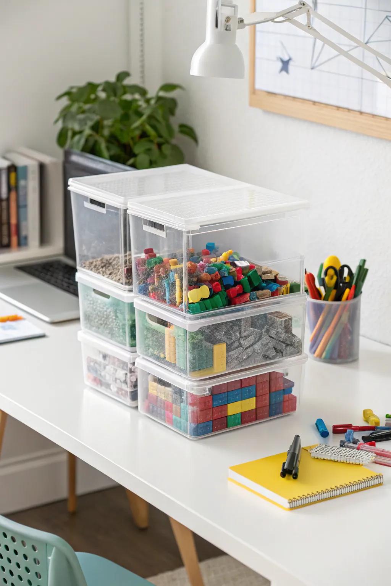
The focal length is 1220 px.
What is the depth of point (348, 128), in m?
1.981
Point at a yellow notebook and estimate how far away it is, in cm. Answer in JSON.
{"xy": [306, 482], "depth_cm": 152.6}
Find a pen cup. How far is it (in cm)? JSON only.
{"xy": [334, 330], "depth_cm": 189.7}
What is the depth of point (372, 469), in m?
1.577
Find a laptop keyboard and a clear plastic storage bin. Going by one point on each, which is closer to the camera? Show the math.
Laptop keyboard: at (54, 274), depth: about 233.6 cm
Clear plastic storage bin: at (217, 247), depth: about 166.6 cm
Comparison: 166.6 < 233.6
Closer: clear plastic storage bin
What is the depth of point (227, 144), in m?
2.334
